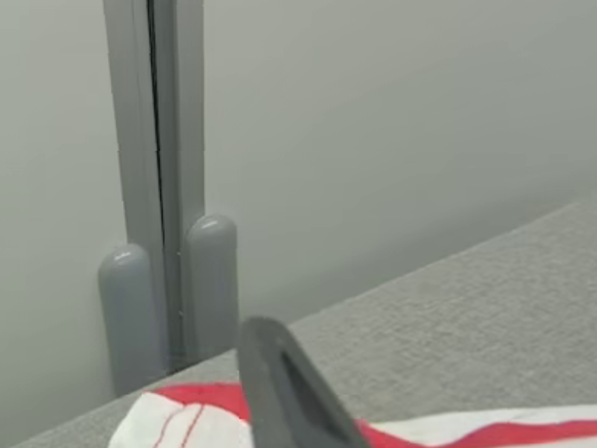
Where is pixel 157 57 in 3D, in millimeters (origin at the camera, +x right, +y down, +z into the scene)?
(-91, -108, 483)

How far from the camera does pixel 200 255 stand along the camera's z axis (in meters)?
0.548

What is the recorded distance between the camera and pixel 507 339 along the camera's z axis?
0.257 m

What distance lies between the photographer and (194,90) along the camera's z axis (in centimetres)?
49.5

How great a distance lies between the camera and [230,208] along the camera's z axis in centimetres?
55.5

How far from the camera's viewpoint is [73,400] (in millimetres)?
530

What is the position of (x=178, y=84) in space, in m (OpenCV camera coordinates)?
(-0.077, -0.090, 0.487)

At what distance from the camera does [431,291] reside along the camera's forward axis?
29.4 centimetres

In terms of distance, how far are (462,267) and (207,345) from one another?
0.312 metres

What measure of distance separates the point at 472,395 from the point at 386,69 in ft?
1.271

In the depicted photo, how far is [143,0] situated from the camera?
44.7 centimetres

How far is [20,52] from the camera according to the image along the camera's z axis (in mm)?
406

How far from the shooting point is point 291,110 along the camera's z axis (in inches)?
21.54

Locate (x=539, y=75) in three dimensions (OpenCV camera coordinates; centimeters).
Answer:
(19.1, -12.0, 68.7)
